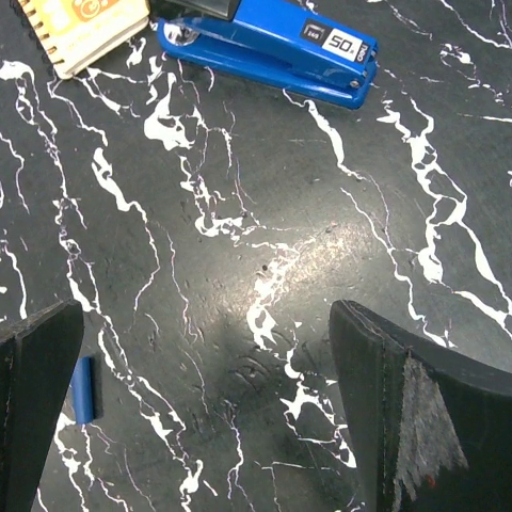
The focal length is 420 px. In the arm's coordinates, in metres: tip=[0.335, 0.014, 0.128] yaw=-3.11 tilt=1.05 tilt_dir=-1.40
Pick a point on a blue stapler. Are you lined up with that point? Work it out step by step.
Blue stapler: at (275, 43)
Going straight down, the gripper lands at: (254, 314)
Error right in the image ≈ 0.021 m
Error up in the image ≈ 0.153 m
Image right, in the arm's axes = (cos(yaw), sin(yaw)) = (cos(-3.11), sin(-3.11)) = (-1.000, -0.032)
Image up, in the arm's axes = (-sin(yaw), cos(yaw)) = (0.032, -1.000)
Move = error right × image right + error up × image up = 0.021 × (-1.000, -0.032) + 0.153 × (0.032, -1.000) = (-0.016, -0.154) m
New position = tip + move = (0.335, 0.014) + (-0.016, -0.154) = (0.319, -0.140) m
Distance to move = √((-0.016)² + (-0.154)²) = 0.155 m
Lined up (within 0.02 m)? 0.155 ≥ 0.02, so no
